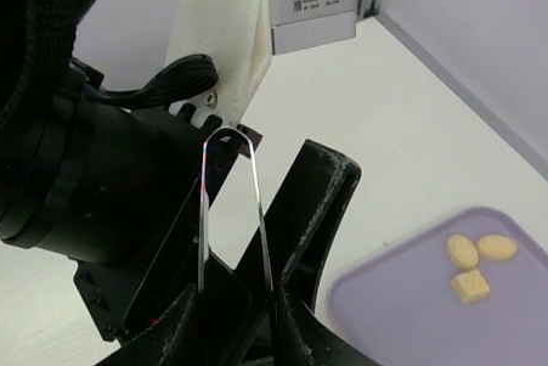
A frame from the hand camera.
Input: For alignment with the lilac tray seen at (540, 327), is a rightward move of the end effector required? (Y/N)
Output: Y.
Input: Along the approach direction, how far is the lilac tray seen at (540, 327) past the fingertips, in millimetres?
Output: 129 mm forward.
